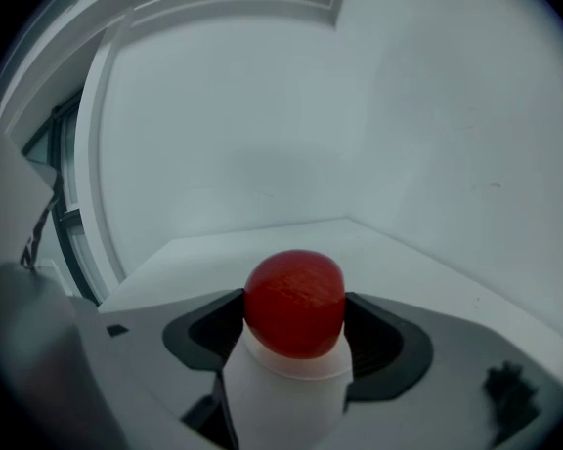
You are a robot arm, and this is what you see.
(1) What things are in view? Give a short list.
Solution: Red rounded object, dark gripper fingers, white surface, white walls, window
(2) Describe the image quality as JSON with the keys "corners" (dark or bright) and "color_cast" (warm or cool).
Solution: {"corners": "dark", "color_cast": "cool"}
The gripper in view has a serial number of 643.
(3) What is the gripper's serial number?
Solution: 643
(4) Depth estimate for the surface at (311, 261), please. Give it in centimetres. No need to be exact. Spell it out.
Solution: eight centimetres
(5) What distance is the apple at pixel (296, 300) from the camera at, in centimetres? No need to be exact. Spell it out.
Solution: seven centimetres
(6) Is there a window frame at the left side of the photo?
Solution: Yes, there is.
